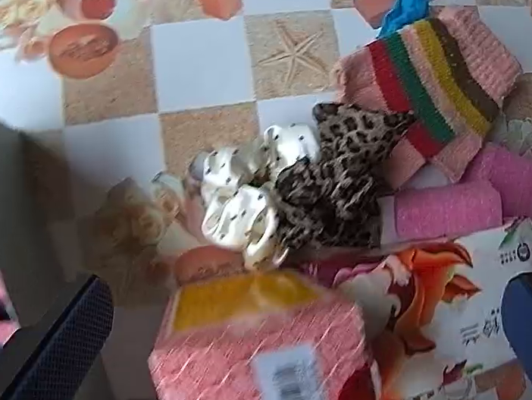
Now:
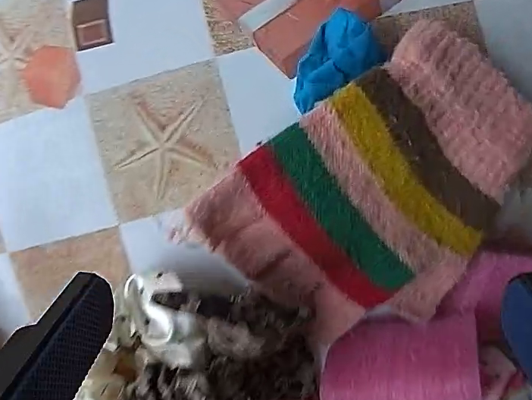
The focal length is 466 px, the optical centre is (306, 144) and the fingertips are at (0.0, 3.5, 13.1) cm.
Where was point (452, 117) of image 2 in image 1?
[471, 50]
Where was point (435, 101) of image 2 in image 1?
[463, 39]
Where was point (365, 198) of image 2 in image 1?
[428, 82]
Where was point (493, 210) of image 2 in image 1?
[495, 111]
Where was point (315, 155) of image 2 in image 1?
[405, 51]
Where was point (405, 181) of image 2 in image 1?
[449, 78]
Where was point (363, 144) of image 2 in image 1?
[428, 51]
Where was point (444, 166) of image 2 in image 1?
[468, 76]
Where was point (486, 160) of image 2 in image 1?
[490, 77]
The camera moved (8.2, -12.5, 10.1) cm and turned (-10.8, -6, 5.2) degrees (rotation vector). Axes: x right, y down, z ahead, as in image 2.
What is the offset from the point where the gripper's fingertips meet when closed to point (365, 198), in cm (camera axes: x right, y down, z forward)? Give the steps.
Same point in image 1: (428, 82)
Lens distortion: small
Without the rotation = (428, 82) rotated by (10.8, 6, -5.2) degrees = (478, -29)
Shift in y = -29 - 198 = -227 px
Pixels from centre = -29 - 144 = -173 px
Depth = (focal length * move down - pixels from centre * move ahead) / shift = (466 * (-12.5) - (-173) * 10.1) / (-227) = (-5825 - (-1747.3)) / (-227) = -4077.7 / (-227) = 18.0 cm
Right of the camera = (x - centre x) * depth / focal length = (365 - 306) * 18.0 / 466 = 2.3 cm
Down from the camera = (y - centre y) * depth / focal length = (198 - 144) * 18.0 / 466 = 2.1 cm
Offset = (right, down, depth) - fingertips = (2.3, 2.1, 18.0) - (0.0, 3.5, 13.1) = (2.3, -1.4, 4.9) cm
Is that point where the fingertips would close? no
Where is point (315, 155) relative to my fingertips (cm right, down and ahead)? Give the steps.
Same point in image 1: (405, 51)
Lens distortion: small
Without the rotation = (405, 51) rotated by (10.8, 6, -5.2) degrees = (451, -61)
Shift in y = -61 - 155 = -216 px
Pixels from centre = -61 - 144 = -205 px
Depth = (focal length * move down - pixels from centre * move ahead) / shift = (466 * (-12.5) - (-205) * 10.1) / (-216) = (-5825 - (-2070.5)) / (-216) = -3754.5 / (-216) = 17.4 cm
Right of the camera = (x - centre x) * depth / focal length = (315 - 306) * 17.4 / 466 = 0.3 cm
Down from the camera = (y - centre y) * depth / focal length = (155 - 144) * 17.4 / 466 = 0.4 cm
Offset = (right, down, depth) - fingertips = (0.3, 0.4, 17.4) - (0.0, 3.5, 13.1) = (0.3, -3.1, 4.3) cm
Is that point where the fingertips would close? no
